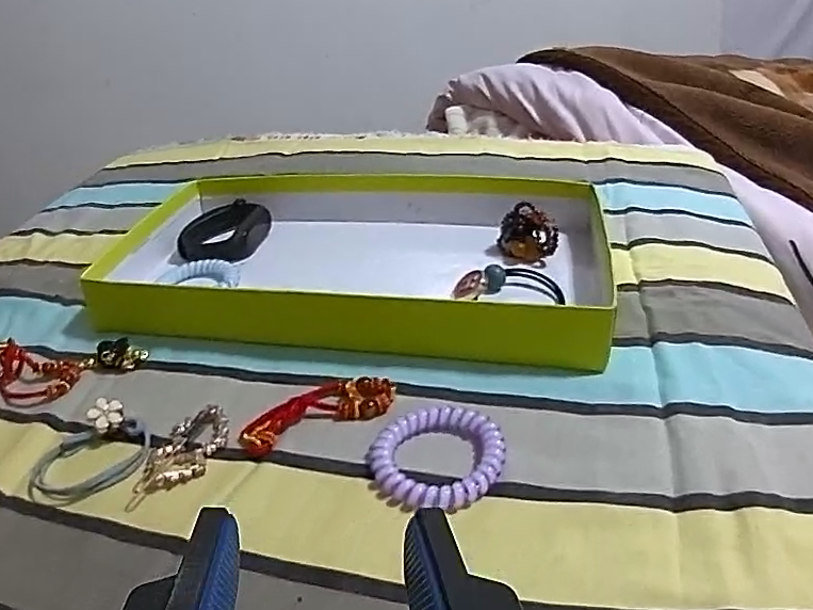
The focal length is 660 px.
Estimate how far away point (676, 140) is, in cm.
57.7
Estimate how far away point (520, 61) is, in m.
0.821
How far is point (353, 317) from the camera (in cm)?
30.4
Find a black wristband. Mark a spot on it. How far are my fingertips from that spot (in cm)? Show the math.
Where the fingertips would meet: pixel (321, 545), depth ≈ 12.9 cm
Black wristband: pixel (234, 242), depth ≈ 40.1 cm
Ahead = object depth − fingertip depth = 40.1 − 12.9 = 27.2 cm
Right of the fingertips ≈ -5.1 cm
Down from the fingertips ≈ -11.2 cm
Straight-line distance = √(ahead² + right² + down²) = √(27.2² + (-5.1)² + (-11.2)²) = 29.9 cm
